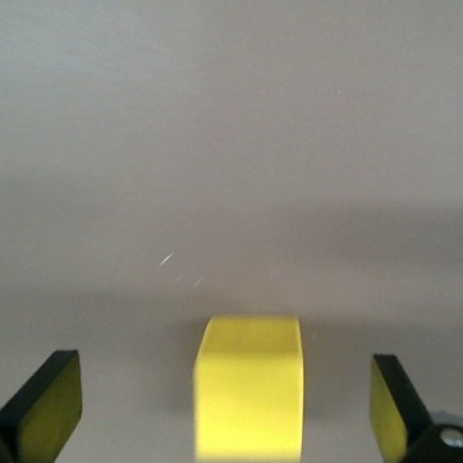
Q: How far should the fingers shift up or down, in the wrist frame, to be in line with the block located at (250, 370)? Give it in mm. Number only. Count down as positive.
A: 30
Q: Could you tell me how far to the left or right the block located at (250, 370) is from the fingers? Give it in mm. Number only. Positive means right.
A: 6
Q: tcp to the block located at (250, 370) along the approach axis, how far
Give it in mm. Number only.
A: 55
